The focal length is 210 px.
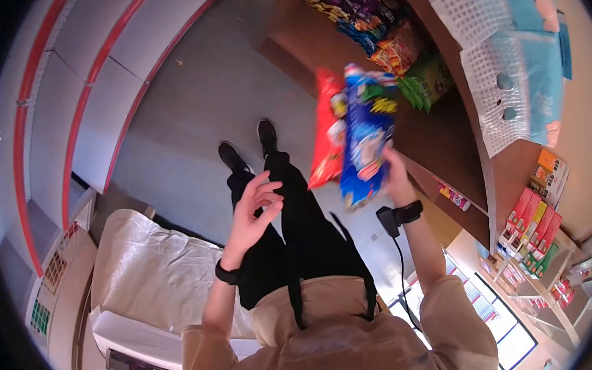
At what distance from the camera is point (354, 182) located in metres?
0.308

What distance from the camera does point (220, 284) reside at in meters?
0.348

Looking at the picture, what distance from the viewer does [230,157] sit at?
107.9 cm

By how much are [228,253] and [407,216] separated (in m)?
0.357

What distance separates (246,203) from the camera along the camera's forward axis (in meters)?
0.369

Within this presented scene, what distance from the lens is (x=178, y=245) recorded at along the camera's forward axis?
3.444ft

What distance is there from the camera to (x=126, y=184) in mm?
1024

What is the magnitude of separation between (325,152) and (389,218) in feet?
0.680

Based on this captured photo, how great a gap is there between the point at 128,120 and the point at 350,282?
1112 mm

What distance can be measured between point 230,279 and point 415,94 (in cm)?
69.5

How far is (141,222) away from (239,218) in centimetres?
96.3

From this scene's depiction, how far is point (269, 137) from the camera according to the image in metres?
1.066

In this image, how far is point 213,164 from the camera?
3.534 feet

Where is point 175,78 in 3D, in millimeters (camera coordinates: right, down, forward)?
(-608, -514, 829)

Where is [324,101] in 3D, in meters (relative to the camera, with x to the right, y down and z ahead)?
(0.045, -0.135, 0.324)

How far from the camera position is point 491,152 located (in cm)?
16.3

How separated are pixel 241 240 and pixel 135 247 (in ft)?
2.785

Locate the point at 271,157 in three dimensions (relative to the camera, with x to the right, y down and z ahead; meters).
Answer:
(-0.117, -0.132, 1.026)
